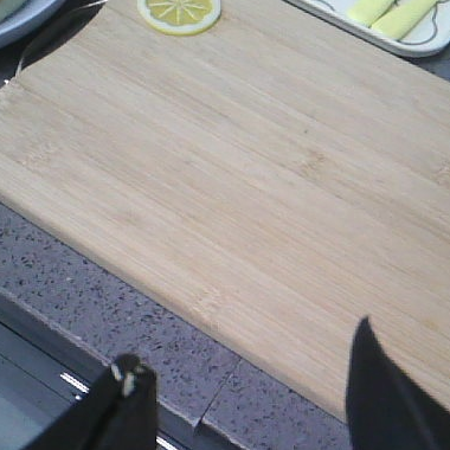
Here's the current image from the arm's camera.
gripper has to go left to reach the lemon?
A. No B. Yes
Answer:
B
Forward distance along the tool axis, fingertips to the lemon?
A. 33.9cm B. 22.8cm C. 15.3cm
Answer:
A
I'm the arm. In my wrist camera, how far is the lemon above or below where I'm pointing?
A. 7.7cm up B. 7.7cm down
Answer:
A
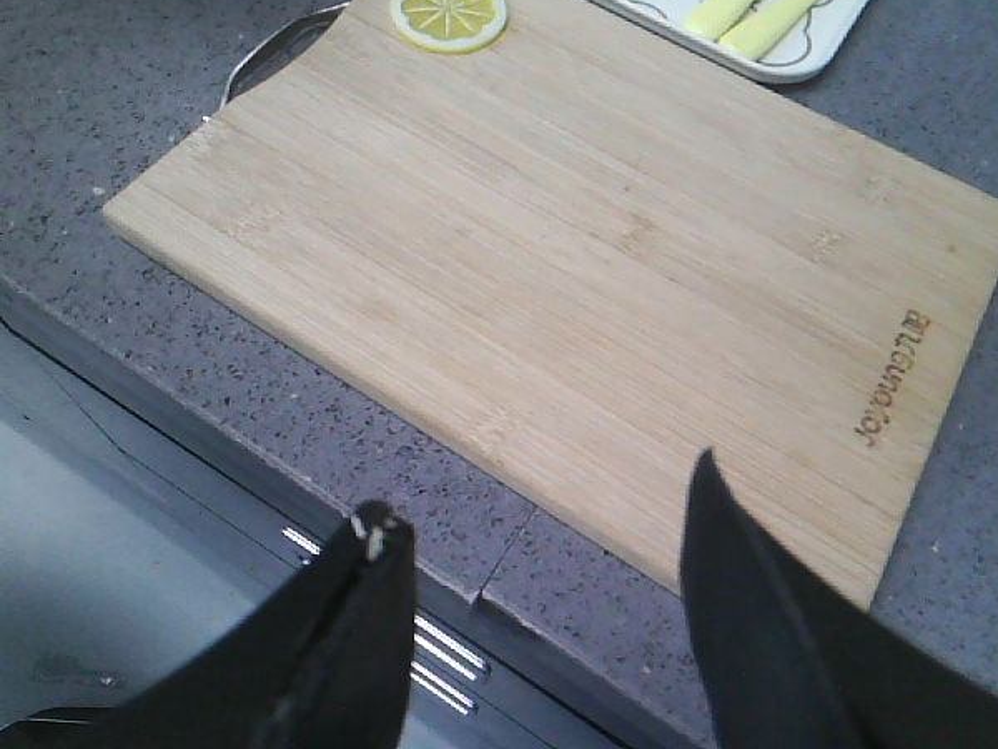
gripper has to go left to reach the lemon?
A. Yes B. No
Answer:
A
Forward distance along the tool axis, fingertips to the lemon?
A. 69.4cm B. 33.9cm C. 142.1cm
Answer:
B
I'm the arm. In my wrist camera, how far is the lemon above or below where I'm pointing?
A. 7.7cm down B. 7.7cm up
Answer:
B
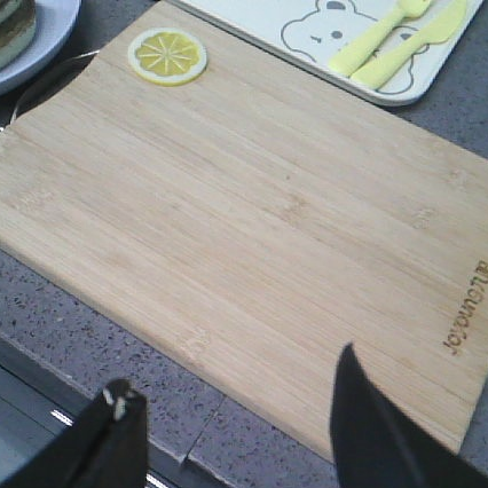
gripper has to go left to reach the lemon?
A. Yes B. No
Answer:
A
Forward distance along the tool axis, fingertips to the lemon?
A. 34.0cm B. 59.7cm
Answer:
A
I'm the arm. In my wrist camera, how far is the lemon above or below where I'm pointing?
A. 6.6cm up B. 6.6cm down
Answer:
A
